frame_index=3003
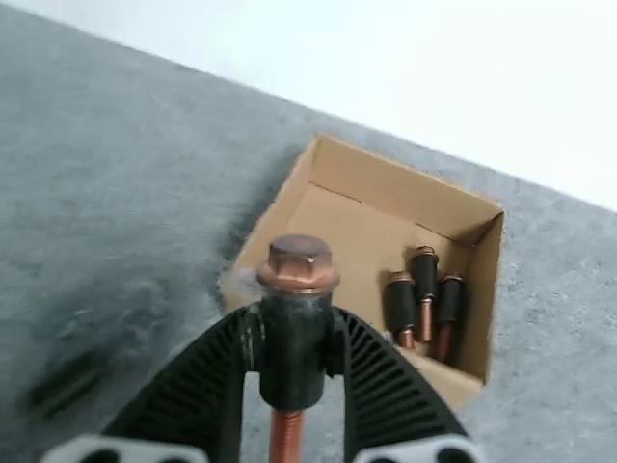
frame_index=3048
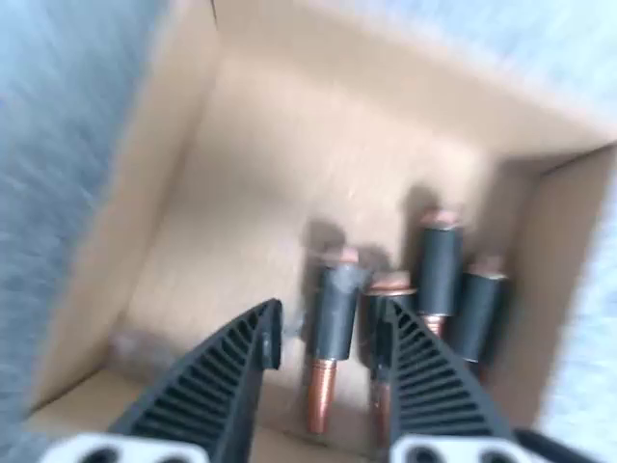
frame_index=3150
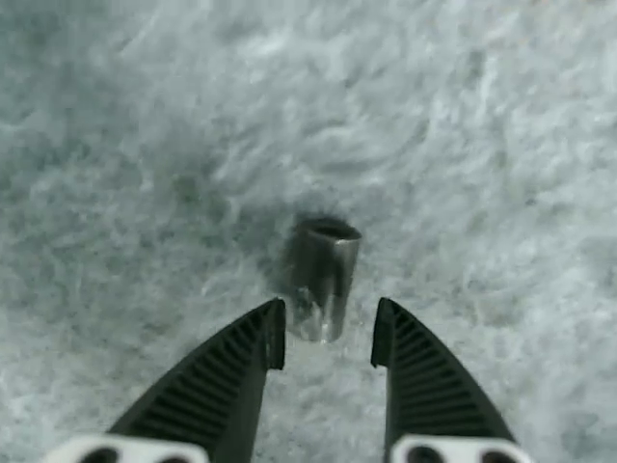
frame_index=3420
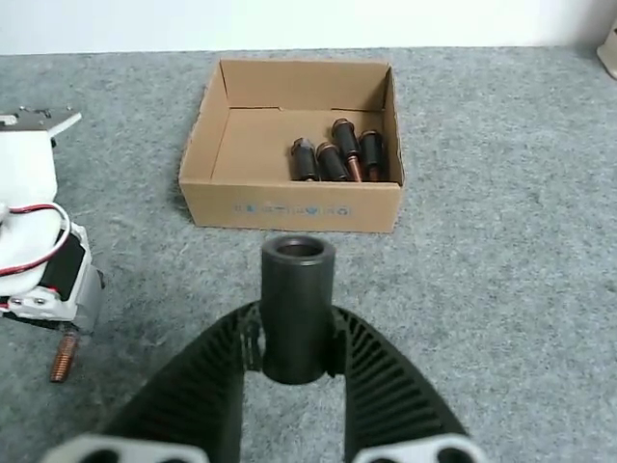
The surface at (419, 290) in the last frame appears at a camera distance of 30 centimeters.
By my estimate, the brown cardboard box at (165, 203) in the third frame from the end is 17 centimeters from the camera.
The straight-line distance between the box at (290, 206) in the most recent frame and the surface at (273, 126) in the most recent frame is 13 centimeters.
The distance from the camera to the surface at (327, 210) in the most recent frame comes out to 31 centimeters.
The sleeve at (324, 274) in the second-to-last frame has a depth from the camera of 12 centimeters.
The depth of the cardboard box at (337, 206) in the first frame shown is 36 centimeters.
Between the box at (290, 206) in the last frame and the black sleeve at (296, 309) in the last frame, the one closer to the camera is the black sleeve.
